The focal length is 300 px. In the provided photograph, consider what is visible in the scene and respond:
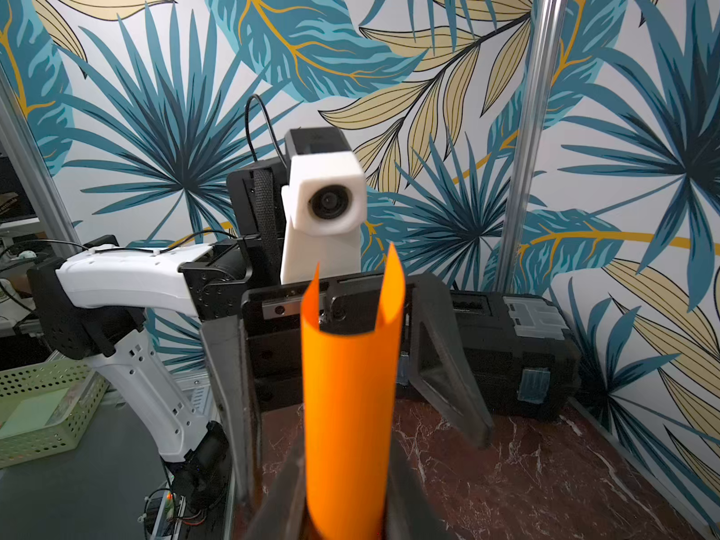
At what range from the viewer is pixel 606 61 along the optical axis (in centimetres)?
55.5

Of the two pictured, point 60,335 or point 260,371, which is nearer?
point 260,371

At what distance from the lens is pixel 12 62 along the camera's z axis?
46.1cm

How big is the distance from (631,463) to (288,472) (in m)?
0.79

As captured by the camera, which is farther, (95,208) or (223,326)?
(95,208)

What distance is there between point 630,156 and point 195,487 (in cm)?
86.8

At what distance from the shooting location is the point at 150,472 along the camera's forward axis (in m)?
0.57

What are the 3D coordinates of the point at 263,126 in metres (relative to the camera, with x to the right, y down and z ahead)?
(-0.195, -0.267, 0.589)

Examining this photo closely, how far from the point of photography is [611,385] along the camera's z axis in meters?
0.64

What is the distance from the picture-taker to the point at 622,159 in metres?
0.56

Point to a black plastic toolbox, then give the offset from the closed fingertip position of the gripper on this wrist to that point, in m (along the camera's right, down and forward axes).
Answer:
[515,355], offset (0.294, 0.099, 0.493)

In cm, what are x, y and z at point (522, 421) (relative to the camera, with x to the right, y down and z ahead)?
(33.6, 29.4, 65.9)

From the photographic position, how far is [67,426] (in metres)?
0.59

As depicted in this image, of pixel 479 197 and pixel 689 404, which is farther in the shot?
pixel 479 197

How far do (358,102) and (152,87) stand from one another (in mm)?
383

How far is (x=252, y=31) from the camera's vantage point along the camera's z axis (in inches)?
20.44

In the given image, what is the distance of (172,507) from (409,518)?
66.3 cm

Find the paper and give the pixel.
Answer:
[349, 397]

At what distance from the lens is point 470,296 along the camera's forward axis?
0.72 metres
